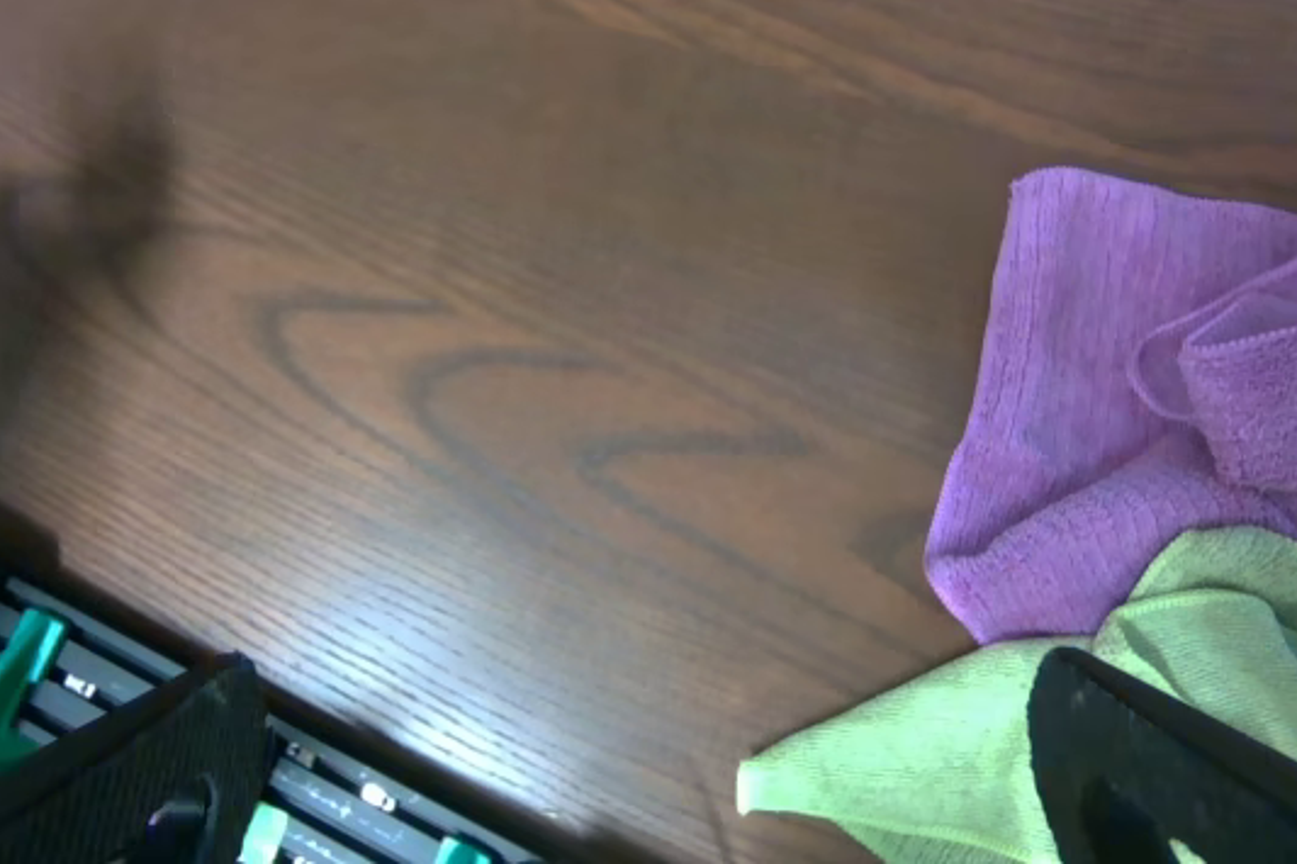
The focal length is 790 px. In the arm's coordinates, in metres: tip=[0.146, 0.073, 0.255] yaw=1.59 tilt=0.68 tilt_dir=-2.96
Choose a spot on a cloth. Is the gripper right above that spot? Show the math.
Cloth: pixel (1266, 631)
Where the gripper would land: (715, 644)
Error right in the image ≈ 0.207 m
Error up in the image ≈ 0.007 m
Image right, in the arm's axes = (cos(yaw), sin(yaw)) = (cos(1.59), sin(1.59)) = (-0.019, 1.000)
Image up, in the arm's axes = (-sin(yaw), cos(yaw)) = (-1.000, -0.019)
Move = error right · image right + error up · image up = 0.207 · (-0.019, 1.000) + 0.007 · (-1.000, -0.019) = (-0.011, 0.207) m
New position = tip + move = (0.146, 0.073) + (-0.011, 0.207) = (0.135, 0.280) m
Distance to move = √((-0.011)² + 0.207²) = 0.207 m
Lined up (within 0.02 m)? 0.207 ≥ 0.02, so no
